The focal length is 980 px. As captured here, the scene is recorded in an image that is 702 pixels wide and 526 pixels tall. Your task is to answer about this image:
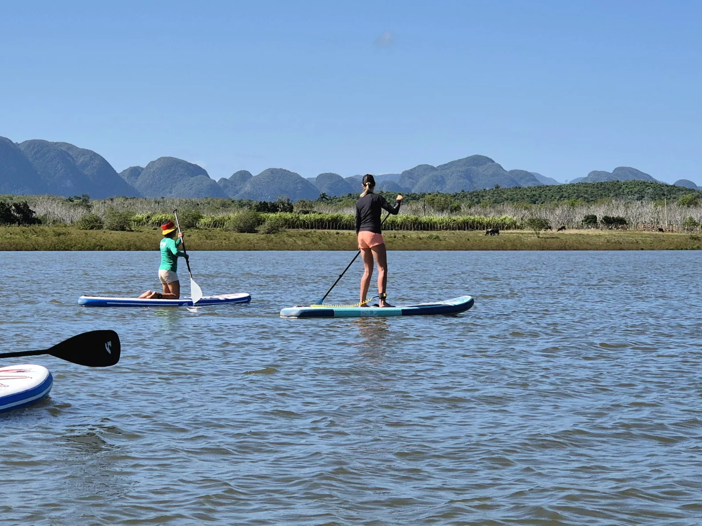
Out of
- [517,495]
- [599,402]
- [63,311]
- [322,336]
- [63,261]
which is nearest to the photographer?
[517,495]

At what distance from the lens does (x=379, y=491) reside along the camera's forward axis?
21.6ft

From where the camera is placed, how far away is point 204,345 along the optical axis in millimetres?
14365

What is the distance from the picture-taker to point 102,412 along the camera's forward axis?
917 centimetres

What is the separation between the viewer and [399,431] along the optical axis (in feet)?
27.8

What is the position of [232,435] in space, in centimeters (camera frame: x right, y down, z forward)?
(-100, 145, 823)

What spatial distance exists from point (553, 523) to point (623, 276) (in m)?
34.7

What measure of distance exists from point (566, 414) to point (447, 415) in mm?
1124

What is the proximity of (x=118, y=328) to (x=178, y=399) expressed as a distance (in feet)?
23.6

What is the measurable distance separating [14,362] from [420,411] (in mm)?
5915

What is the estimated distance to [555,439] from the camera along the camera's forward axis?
819 centimetres

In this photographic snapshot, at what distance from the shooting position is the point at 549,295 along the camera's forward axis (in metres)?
26.8

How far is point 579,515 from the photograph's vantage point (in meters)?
6.11

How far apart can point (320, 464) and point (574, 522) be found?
201 cm

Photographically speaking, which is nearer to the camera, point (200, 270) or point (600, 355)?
point (600, 355)

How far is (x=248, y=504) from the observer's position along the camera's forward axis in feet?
20.5

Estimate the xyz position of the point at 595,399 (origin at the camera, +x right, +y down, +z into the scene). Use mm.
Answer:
(2459, 1381, 10042)

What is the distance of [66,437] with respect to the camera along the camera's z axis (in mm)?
8074

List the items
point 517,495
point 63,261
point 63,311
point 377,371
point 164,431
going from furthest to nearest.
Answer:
1. point 63,261
2. point 63,311
3. point 377,371
4. point 164,431
5. point 517,495

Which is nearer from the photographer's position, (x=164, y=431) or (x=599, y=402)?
(x=164, y=431)

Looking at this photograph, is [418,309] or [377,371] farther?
[418,309]

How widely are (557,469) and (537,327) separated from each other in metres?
10.7

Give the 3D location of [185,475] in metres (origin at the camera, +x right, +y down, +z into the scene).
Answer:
(-1.18, 1.52, 6.94)
